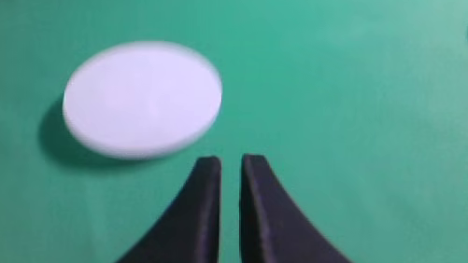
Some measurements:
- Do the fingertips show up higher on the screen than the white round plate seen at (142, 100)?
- no
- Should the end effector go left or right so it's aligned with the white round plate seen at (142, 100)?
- left
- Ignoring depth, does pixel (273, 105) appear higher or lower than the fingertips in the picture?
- higher
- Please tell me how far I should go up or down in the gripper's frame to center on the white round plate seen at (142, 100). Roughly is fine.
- down: 7 centimeters
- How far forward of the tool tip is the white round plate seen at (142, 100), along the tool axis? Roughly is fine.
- roughly 22 centimeters
